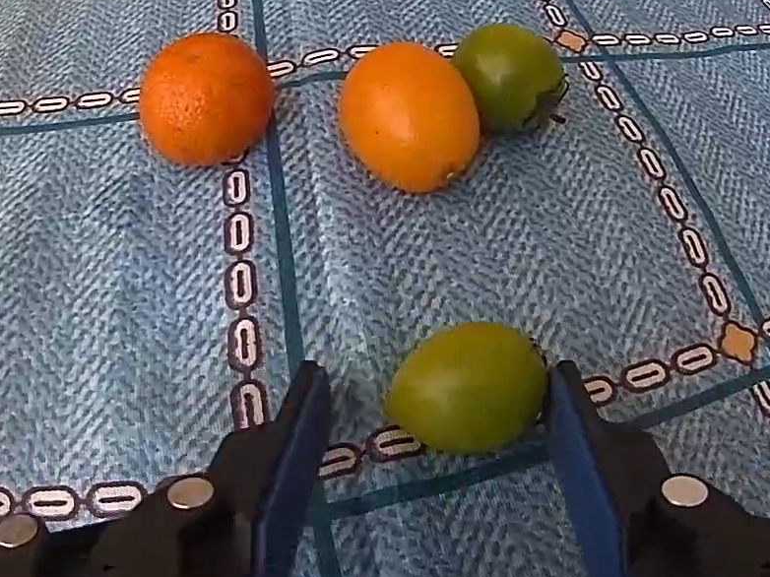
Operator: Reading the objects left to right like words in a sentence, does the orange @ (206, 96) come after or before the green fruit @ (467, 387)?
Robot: before
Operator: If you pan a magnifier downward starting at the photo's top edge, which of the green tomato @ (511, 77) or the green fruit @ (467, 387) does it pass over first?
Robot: the green tomato
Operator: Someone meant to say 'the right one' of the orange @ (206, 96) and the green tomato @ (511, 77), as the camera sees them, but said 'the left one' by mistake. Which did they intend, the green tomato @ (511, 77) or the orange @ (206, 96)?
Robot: the green tomato
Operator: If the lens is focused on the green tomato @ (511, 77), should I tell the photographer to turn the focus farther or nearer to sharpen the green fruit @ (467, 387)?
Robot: nearer
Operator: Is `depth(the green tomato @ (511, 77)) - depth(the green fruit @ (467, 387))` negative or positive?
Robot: positive
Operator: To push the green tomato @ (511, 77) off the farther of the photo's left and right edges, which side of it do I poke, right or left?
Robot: right
